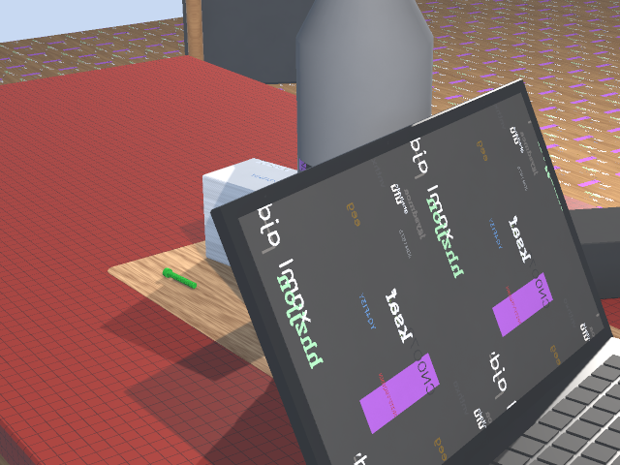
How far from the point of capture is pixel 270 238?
2.038 feet

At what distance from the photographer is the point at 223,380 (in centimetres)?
82.3

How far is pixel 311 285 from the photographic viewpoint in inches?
25.05

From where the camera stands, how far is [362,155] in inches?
27.19

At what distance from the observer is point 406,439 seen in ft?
2.186

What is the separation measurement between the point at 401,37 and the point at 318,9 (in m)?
0.056

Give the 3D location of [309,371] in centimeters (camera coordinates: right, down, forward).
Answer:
(0.0, 7.3, 62.2)

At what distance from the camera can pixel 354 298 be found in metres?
0.659

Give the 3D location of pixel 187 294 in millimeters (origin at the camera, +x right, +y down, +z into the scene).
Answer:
(-98, 50, 954)

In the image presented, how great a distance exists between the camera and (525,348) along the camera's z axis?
2.524ft

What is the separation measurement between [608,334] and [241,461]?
29.0 centimetres

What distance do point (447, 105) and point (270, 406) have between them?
3.586m

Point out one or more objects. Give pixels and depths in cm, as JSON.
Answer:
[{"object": "bolt", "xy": [178, 278], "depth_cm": 97.2}]

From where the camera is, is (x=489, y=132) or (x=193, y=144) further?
(x=193, y=144)

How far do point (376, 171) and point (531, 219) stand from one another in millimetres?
158

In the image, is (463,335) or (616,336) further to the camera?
(616,336)

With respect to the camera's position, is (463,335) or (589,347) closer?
(463,335)

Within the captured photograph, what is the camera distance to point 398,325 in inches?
26.84
